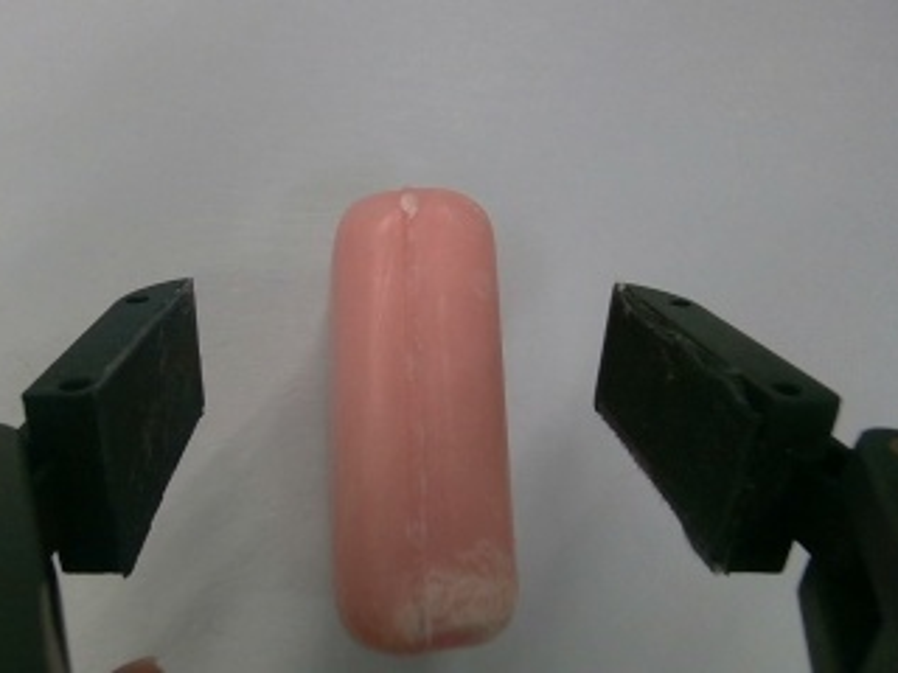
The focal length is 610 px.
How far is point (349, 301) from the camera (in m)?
0.107
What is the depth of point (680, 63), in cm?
18.4
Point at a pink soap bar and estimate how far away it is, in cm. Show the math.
Position in the image: (422, 478)
Edge pixels: (332, 422), (503, 418)
Size in pixels = sqrt((503 - 332)^2 + (422 - 418)^2) = 171 px
Actual size: about 2.9 cm
Distance = focal length * actual size / size in pixels = 610 * 2.9 / 171 = 10.3 cm
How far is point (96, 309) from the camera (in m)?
0.154
